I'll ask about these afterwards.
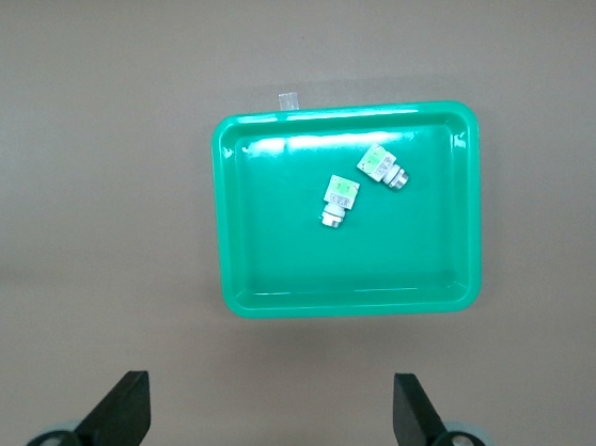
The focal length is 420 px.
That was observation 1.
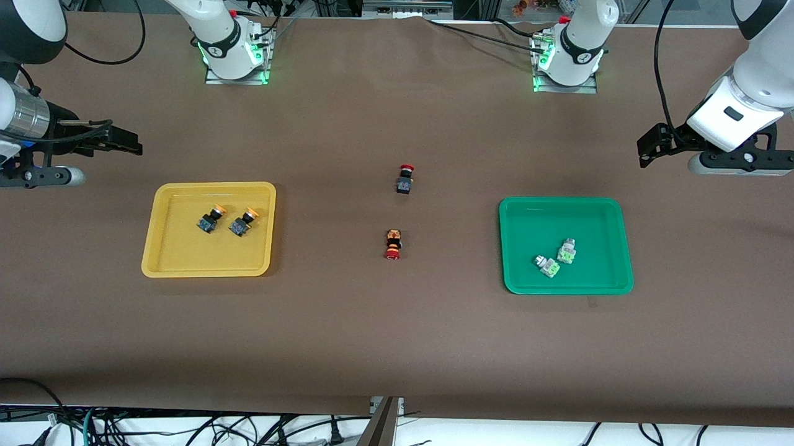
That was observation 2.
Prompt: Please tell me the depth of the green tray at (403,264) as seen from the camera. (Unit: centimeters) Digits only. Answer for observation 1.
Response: 55.8

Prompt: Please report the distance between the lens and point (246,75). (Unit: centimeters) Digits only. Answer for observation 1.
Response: 54.0

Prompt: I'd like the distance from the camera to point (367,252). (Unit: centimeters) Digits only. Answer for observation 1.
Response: 55.9

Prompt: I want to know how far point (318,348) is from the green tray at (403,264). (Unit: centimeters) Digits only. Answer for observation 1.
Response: 16.7

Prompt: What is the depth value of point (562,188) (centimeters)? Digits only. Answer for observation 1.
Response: 53.2

